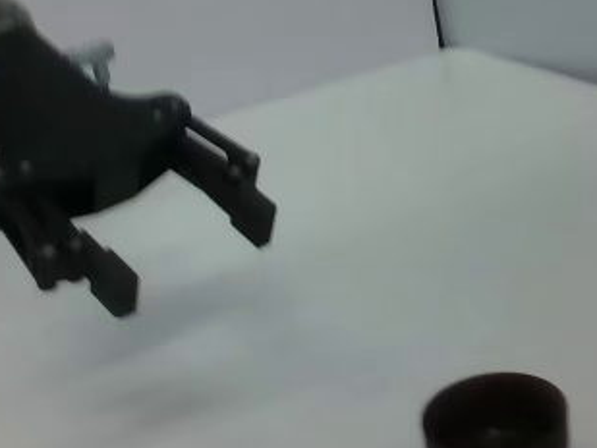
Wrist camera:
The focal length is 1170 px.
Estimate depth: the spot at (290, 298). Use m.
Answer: 0.581 meters
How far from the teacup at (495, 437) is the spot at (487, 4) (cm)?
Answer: 55.6 centimeters
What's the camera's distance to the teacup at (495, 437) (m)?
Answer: 0.415 meters
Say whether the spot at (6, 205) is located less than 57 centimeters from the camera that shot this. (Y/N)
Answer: Y
